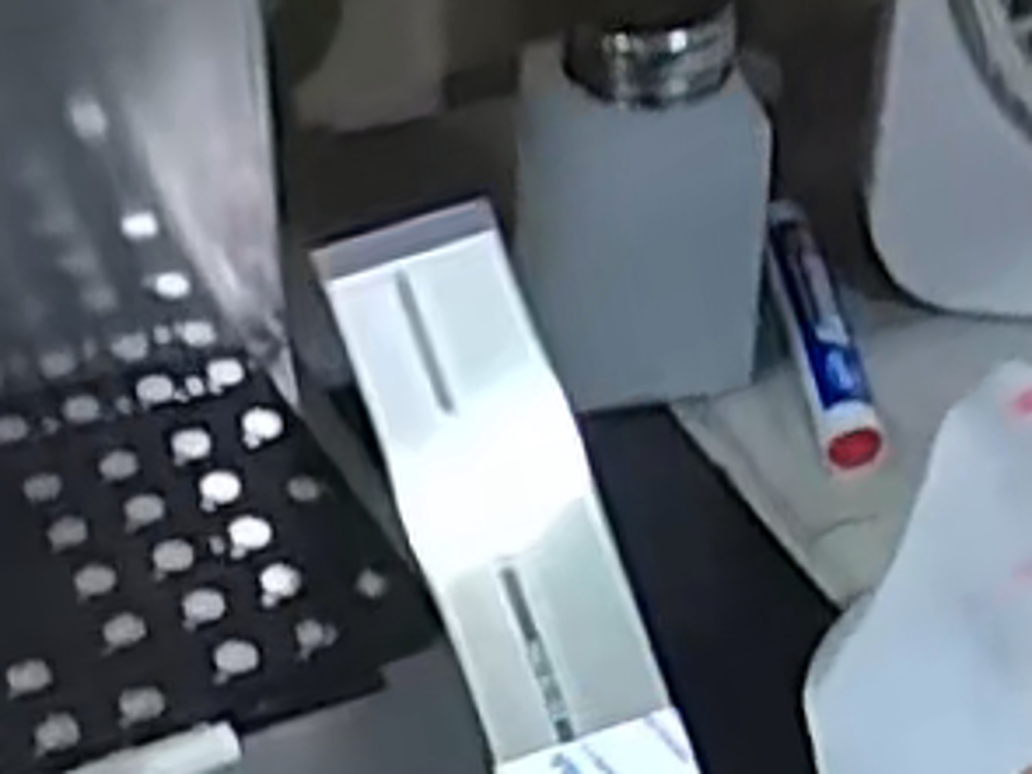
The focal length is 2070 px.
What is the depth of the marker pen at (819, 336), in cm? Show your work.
Edges: (778, 201), (863, 470)
Physical size across the line of sight ≈ 7.3 cm
Size in pixels = √((863 - 778)² + (470 - 201)²) = 282 px
Depth = focal length · physical size / size in pixels = 2070 · 7.3 / 282 = 53.6 cm
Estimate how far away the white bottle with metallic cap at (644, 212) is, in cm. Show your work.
Edges: (642, 33), (642, 405)
Physical size across the line of sight ≈ 9.0 cm
Size in pixels = 405 - 33 = 372 px
Depth = focal length · physical size / size in pixels = 2070 · 9.0 / 372 = 50.1 cm
